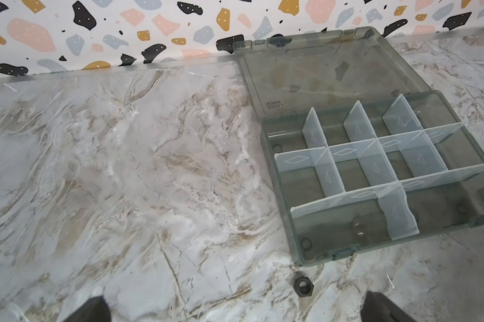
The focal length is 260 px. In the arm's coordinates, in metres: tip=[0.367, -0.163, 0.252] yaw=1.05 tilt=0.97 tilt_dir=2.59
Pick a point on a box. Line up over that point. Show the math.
Box: at (408, 237)
Spot straight below the gripper: (227, 317)
Error right in the image ≈ 0.219 m
Error up in the image ≈ 0.076 m
Image right, in the arm's axes = (cos(yaw), sin(yaw)) = (cos(1.05), sin(1.05)) = (0.498, 0.867)
Image up, in the arm's axes = (-sin(yaw), cos(yaw)) = (-0.867, 0.498)
Move = error right * image right + error up * image up = 0.219 * (0.498, 0.867) + 0.076 * (-0.867, 0.498) = (0.043, 0.228) m
Goal = tip + move = (0.367, -0.163) + (0.043, 0.228) = (0.410, 0.065) m
Length of the move = sqrt(0.043^2 + 0.228^2) = 0.232 m
Lined up before the move (within 0.02 m)? 0.232 >= 0.02, so no
